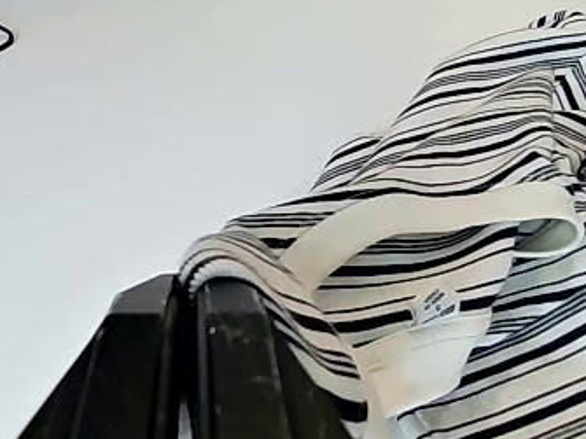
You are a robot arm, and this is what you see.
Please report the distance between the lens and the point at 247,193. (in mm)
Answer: 310 millimetres
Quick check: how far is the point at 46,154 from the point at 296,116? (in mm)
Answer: 174 millimetres
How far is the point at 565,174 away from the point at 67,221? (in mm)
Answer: 252 millimetres
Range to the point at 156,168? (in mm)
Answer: 332 millimetres
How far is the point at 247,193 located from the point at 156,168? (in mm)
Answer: 67 millimetres
